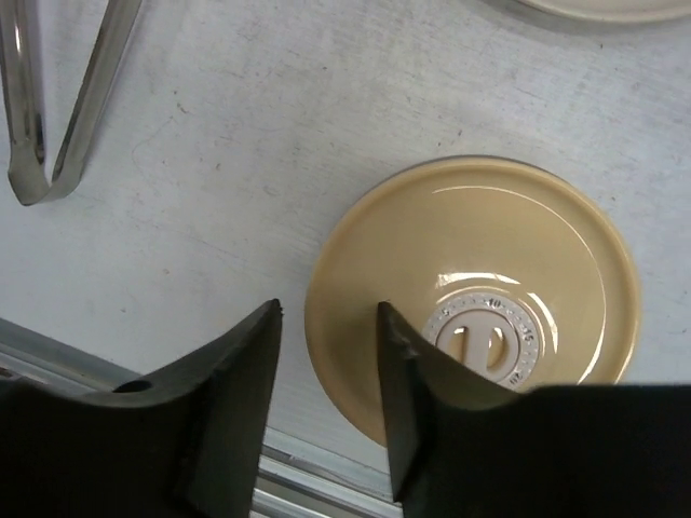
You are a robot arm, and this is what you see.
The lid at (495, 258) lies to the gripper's right.
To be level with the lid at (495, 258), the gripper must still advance 0.5 inches.
